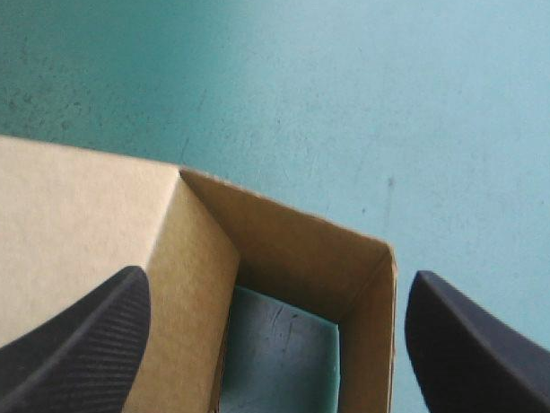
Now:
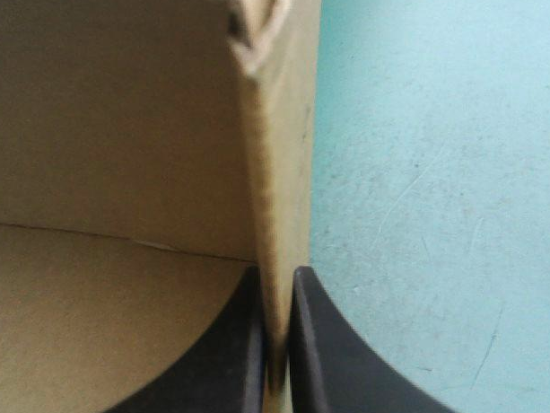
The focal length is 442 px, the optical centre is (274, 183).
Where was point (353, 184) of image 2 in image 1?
[240, 141]
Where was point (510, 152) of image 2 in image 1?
[335, 103]
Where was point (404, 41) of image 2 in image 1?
[265, 20]
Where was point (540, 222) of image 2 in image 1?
[350, 149]
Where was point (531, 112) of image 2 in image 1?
[349, 72]
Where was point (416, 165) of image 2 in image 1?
[278, 121]
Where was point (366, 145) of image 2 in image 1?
[245, 111]
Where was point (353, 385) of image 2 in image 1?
on the gripper
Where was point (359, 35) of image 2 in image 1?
[231, 17]
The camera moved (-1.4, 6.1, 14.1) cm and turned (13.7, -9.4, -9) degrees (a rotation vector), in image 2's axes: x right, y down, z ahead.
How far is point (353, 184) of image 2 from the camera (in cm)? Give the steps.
Match in image 1: (240, 141)
Lens distortion: small
With the camera's turn undone = (240, 141) rotated by (-13.7, 9.4, 9) degrees = (311, 248)
Parallax in y = 248 − 184 = 64 px
Pixels from centre = 248 − 183 = 65 px
Depth = (focal length × move down − pixels from centre × move ahead) / parallax = (442 × 6.1 − 65 × 14.1) / 64 = (2696.2 − 916.5) / 64 = 1779.7 / 64 = 27.8 cm
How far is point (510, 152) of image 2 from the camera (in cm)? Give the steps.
Match in image 1: (335, 103)
Lens distortion: small
With the camera's turn undone = (335, 103) rotated by (-13.7, 9.4, 9) degrees = (414, 225)
Parallax in x = 414 − 510 = -96 px
Pixels from centre = 414 − 274 = 140 px
Depth = (focal length × move right − pixels from centre × move ahead) / parallax = (442 × (-1.4) − 140 × 14.1) / (-96) = (-618.8 − 1974) / (-96) = -2592.8 / (-96) = 27.0 cm
